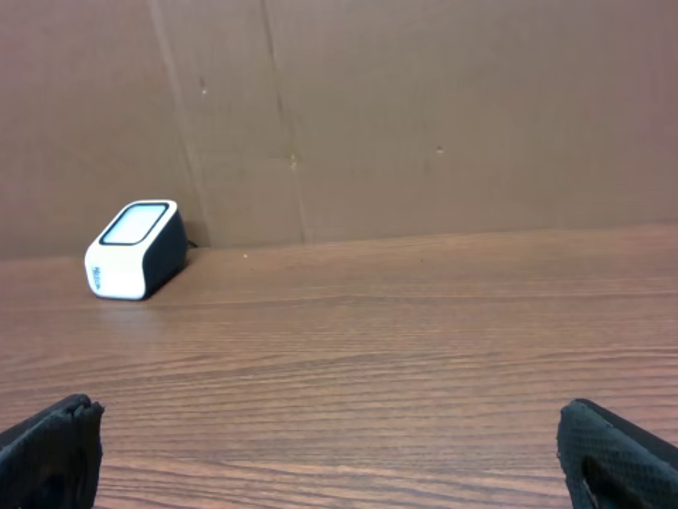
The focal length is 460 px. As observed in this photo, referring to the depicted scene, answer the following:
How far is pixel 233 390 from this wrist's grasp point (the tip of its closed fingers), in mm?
317

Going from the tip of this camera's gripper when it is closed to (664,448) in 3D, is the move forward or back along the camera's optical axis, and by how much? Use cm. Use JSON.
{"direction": "back", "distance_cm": 2.5}

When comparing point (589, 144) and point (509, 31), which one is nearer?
point (509, 31)

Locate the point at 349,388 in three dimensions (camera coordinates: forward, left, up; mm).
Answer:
(373, -9, -108)

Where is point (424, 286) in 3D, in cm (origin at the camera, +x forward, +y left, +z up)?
(50.3, -9.4, -3.5)

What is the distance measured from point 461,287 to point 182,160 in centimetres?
41.5

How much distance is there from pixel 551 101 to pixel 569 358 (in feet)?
1.031

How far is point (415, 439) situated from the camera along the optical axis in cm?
31.8

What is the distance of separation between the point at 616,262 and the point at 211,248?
530mm

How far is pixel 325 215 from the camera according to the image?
640 millimetres

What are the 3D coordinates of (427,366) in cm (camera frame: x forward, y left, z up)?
(38.4, -7.4, -9.4)

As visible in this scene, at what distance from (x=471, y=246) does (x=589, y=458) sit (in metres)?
0.508

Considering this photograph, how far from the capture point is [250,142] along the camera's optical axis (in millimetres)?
612

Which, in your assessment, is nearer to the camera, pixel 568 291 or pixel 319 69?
pixel 568 291

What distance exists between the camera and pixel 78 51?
60.1 centimetres

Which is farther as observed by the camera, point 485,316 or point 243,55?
point 243,55

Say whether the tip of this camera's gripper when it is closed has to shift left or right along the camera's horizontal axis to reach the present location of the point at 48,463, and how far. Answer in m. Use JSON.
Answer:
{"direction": "left", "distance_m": 0.050}

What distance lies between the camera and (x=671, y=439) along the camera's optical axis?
0.950 ft

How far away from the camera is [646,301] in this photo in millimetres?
423

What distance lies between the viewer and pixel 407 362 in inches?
15.46

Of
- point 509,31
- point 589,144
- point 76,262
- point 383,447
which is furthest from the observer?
point 76,262

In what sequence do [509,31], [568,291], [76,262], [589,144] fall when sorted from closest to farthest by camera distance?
[568,291] → [509,31] → [589,144] → [76,262]

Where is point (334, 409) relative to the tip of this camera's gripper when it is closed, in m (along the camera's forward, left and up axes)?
(0.259, 0.004, -0.085)

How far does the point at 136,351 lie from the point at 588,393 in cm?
40.8

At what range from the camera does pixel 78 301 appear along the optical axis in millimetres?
580

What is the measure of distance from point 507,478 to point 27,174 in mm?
764

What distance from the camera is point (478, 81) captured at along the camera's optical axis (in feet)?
1.754
